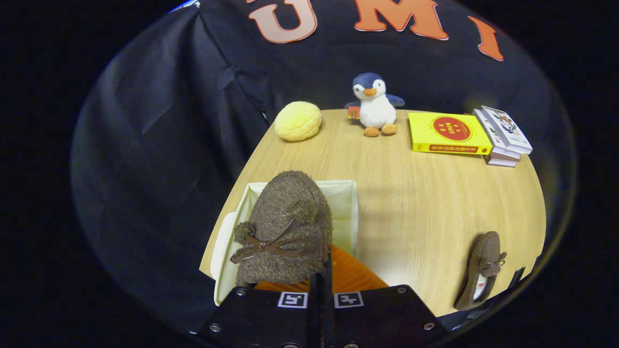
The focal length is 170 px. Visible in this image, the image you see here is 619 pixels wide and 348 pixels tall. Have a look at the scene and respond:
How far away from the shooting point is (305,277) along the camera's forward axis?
0.287ft

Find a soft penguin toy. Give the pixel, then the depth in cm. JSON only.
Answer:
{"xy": [374, 105], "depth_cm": 47.8}

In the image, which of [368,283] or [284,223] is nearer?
[368,283]

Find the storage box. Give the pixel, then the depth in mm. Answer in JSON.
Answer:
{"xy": [347, 206], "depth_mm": 286}

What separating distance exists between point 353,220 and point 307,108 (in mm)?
476

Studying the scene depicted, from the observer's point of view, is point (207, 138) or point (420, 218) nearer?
point (420, 218)

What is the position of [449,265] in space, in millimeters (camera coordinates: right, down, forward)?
(299, 229, 230)

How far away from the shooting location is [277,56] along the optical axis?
0.64 meters

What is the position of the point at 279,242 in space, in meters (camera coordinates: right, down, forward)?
(-0.021, 0.052, 0.106)

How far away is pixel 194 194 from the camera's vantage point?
0.76 metres

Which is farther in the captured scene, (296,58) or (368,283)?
(296,58)

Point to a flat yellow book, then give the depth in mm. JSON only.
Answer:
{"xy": [447, 133], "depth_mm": 390}

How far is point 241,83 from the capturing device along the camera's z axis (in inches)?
31.03

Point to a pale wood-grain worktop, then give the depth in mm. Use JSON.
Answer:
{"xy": [432, 211], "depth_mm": 328}

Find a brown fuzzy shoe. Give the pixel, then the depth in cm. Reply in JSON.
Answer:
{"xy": [286, 228], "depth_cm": 11.4}

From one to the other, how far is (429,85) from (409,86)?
0.292 feet

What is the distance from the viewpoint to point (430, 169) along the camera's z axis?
0.40 meters

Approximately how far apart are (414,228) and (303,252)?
1.091 feet

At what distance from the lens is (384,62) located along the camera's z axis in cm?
49.1

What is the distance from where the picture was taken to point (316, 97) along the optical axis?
0.80 metres

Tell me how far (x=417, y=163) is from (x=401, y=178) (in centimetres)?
7.8

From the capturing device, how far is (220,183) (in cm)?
94.4
